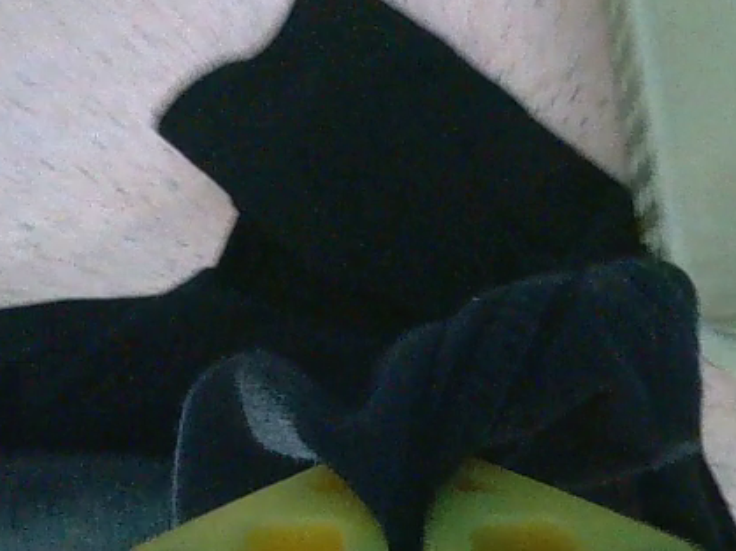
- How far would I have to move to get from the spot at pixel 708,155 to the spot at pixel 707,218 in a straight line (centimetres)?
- 2.5 cm
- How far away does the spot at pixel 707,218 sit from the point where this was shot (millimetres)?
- 257 mm
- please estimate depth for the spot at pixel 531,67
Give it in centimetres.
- 27.6 cm
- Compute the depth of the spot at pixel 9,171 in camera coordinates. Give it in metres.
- 0.314 m
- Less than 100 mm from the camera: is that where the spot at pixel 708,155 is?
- No
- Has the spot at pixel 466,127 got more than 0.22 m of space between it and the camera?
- Yes
